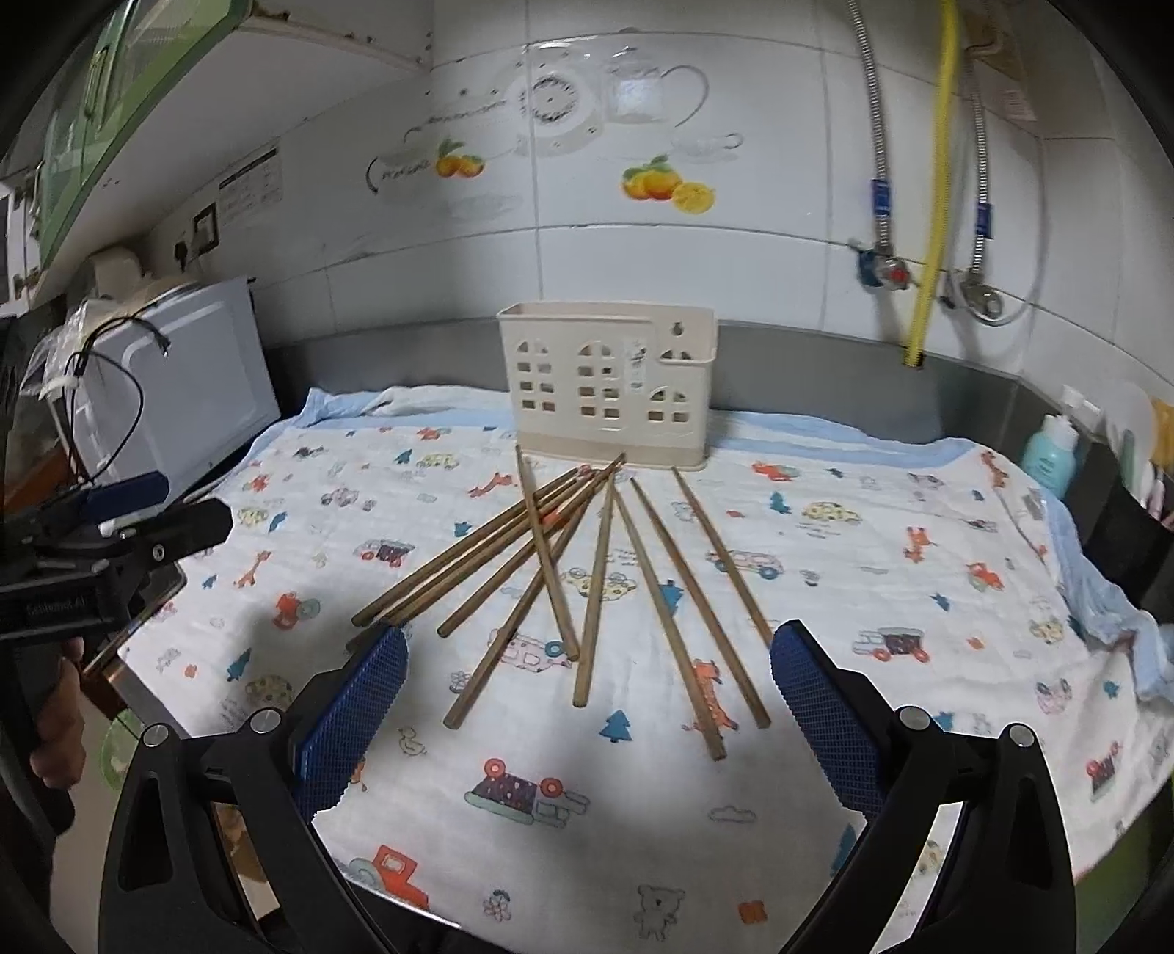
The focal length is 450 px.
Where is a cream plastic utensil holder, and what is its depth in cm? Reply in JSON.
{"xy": [605, 379], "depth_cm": 38.4}
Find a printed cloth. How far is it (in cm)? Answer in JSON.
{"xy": [548, 826], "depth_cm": 16.8}
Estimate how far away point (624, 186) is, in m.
0.406
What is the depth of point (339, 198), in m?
0.452
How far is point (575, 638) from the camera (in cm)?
26.2
